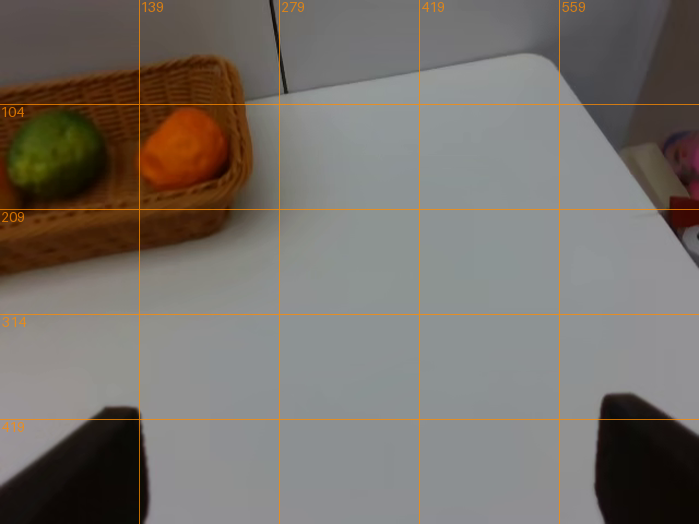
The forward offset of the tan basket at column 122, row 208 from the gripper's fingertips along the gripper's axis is 14.4 inches.
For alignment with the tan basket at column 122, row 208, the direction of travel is left.
